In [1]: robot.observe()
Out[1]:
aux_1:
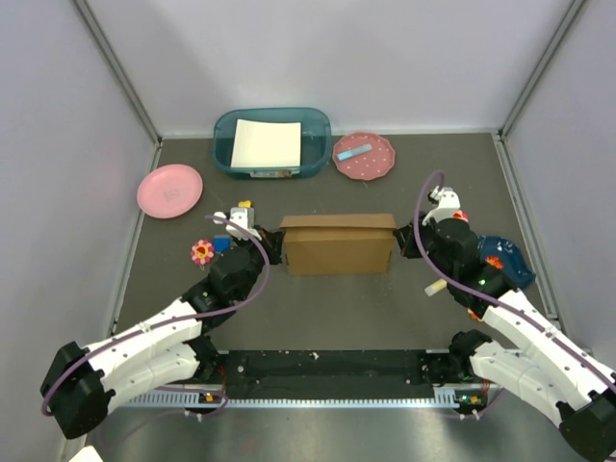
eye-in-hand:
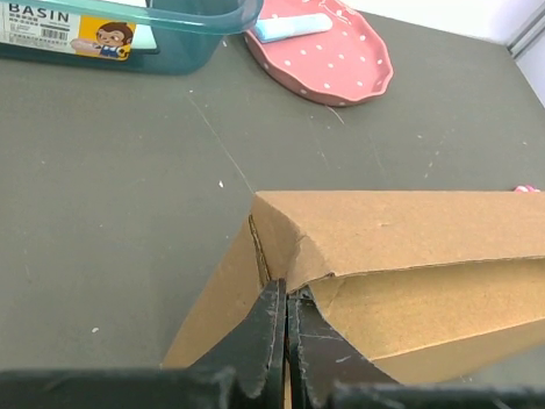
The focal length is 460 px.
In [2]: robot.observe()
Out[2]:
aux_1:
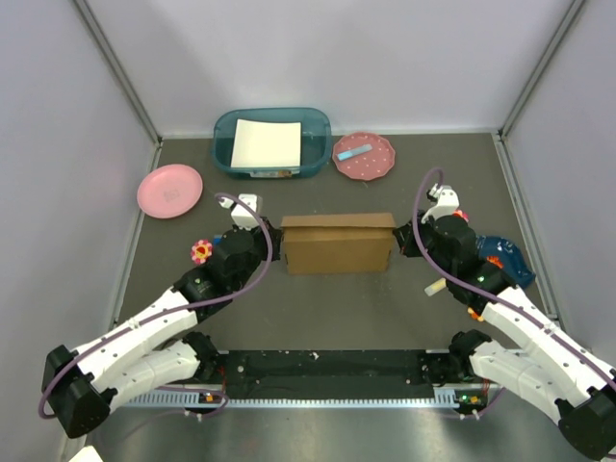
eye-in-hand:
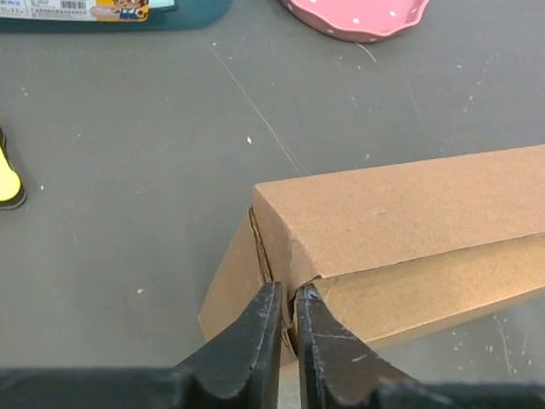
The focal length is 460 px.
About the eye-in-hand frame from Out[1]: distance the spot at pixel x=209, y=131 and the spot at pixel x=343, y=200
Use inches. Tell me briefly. ~11.0 in
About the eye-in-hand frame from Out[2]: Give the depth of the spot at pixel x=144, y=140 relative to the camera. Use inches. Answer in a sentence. I'd say 14.8 in.
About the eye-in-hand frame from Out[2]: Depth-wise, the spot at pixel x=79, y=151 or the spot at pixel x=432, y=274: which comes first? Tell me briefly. Should be the spot at pixel x=432, y=274.
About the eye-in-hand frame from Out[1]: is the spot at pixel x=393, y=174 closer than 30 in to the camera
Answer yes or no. yes
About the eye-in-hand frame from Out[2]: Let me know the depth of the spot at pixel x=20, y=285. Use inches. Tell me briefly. Estimated at 12.1 in.
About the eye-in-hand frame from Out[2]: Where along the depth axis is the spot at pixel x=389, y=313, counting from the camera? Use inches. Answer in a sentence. I'd estimate 6.5 in.
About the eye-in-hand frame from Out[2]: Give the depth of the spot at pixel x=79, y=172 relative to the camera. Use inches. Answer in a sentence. Its depth is about 13.8 in.
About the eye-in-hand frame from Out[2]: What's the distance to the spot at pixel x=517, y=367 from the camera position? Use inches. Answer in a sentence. It's about 14.8 in away.
